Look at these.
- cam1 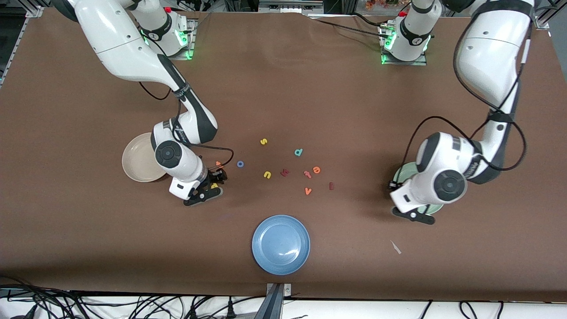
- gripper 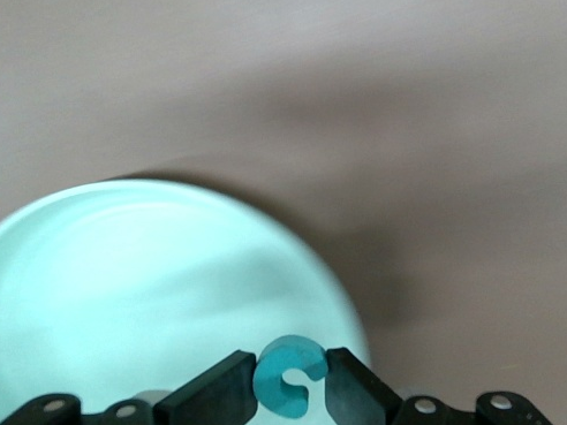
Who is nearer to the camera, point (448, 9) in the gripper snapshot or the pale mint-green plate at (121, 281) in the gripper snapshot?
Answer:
point (448, 9) in the gripper snapshot
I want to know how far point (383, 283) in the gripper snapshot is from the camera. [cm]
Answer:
22.1
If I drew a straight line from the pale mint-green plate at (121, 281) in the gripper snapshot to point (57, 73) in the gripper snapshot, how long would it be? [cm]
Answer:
10.1
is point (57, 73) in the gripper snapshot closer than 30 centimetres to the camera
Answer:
Yes.
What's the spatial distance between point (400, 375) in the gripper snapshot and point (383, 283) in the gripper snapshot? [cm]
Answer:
5.6
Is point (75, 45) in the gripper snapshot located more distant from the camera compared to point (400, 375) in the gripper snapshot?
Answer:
No.
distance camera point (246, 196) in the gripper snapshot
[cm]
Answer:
21.3
